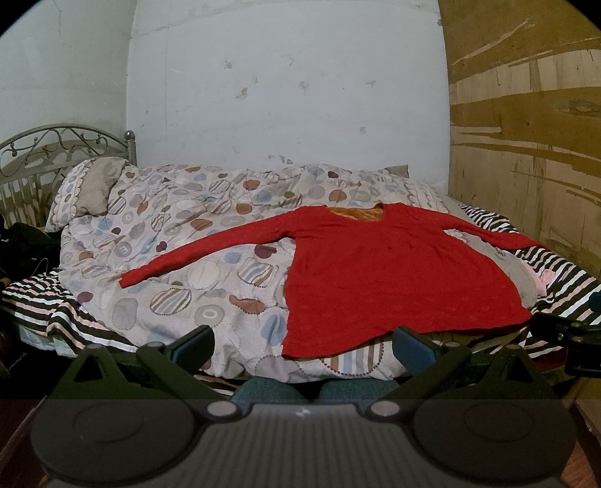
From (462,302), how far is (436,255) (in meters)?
0.145

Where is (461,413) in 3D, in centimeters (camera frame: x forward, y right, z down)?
(5.0, 3.7, 3.6)

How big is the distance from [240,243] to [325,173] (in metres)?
0.528

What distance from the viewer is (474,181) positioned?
1321 millimetres

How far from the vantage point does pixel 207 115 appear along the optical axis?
164.2 cm

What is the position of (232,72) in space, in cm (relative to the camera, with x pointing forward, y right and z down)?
(151.6, -47.8, -126.3)

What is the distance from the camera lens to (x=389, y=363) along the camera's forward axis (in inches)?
11.90

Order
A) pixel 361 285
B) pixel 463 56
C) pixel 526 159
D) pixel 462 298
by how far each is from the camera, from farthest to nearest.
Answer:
pixel 463 56, pixel 526 159, pixel 361 285, pixel 462 298

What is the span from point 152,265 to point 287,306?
0.359 m

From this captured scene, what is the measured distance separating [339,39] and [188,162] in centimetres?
135.2

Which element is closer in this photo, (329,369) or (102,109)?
(329,369)

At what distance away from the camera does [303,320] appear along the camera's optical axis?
0.361 metres

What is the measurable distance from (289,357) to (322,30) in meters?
1.942

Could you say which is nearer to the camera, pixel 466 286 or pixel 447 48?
pixel 466 286

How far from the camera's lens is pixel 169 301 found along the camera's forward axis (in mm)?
442

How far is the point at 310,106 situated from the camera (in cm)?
158.8

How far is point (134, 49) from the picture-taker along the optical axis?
141.3cm

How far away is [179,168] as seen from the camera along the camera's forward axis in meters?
1.019

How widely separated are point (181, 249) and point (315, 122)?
4.538ft

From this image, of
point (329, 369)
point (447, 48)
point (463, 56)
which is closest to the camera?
point (329, 369)

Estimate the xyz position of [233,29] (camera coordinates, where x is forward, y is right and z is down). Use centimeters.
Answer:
(137.8, -48.6, -159.5)

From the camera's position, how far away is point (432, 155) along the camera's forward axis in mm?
1625

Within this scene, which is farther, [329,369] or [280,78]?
[280,78]
